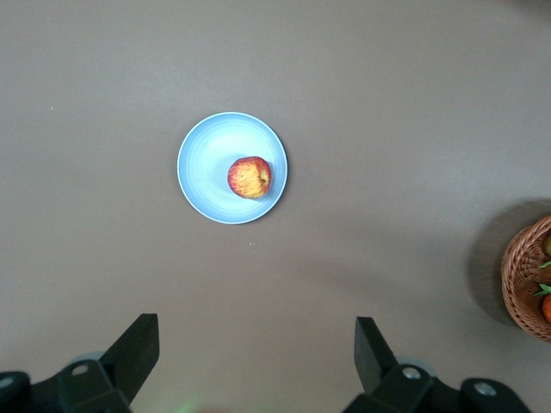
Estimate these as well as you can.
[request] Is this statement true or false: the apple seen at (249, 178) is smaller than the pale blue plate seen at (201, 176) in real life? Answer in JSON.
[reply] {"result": "true"}
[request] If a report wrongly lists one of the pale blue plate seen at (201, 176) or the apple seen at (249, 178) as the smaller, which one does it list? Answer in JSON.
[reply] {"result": "the pale blue plate"}
